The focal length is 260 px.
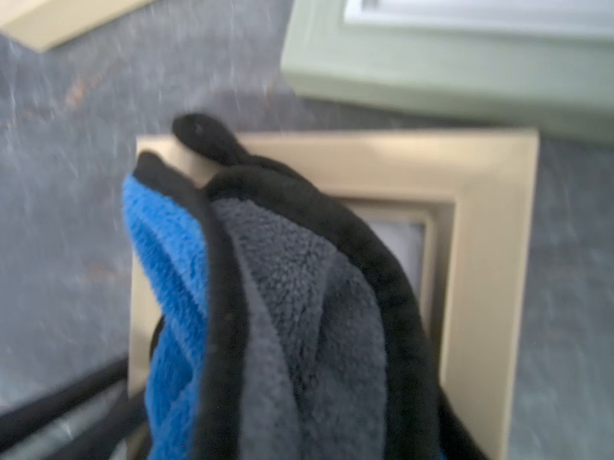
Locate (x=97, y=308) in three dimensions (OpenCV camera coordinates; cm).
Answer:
(-12.4, 4.3, 14.5)

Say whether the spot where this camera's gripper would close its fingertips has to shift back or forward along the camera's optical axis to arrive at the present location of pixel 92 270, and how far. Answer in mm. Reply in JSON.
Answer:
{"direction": "forward", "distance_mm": 49}

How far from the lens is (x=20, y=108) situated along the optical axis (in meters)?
0.155

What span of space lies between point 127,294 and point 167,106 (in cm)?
9.8

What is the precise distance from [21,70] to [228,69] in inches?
6.05

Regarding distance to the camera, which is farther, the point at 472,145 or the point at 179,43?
the point at 179,43

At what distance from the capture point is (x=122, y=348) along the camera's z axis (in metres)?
0.141

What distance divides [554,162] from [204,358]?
11.5 centimetres

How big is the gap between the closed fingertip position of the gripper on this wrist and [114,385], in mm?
97

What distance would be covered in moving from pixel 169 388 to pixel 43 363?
17.2 centimetres

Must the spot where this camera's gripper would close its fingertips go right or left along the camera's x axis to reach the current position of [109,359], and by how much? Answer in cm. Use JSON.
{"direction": "left", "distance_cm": 11.4}

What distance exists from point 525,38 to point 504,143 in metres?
0.029

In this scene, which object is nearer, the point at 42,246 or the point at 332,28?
the point at 332,28

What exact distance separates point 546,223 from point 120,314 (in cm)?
19.7

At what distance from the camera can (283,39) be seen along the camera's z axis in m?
0.109

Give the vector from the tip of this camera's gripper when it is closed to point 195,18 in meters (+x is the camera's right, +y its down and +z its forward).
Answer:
(-0.053, -0.144, 0.024)

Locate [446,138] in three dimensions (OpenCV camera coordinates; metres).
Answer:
(0.040, -0.024, 0.076)

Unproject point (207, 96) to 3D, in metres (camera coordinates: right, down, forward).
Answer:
(-0.048, -0.060, 0.120)

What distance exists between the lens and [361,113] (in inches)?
4.02

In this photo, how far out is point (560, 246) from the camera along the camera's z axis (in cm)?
8.9

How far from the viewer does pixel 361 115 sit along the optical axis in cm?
10.2

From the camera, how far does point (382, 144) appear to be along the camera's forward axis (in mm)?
82

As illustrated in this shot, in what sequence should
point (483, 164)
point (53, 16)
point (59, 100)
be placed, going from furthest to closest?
point (59, 100) > point (53, 16) > point (483, 164)

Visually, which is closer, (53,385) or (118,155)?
(118,155)

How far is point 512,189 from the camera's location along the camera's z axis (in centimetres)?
7.4

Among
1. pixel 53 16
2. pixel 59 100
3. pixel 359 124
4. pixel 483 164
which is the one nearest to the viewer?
pixel 483 164

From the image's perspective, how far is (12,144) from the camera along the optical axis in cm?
15.8
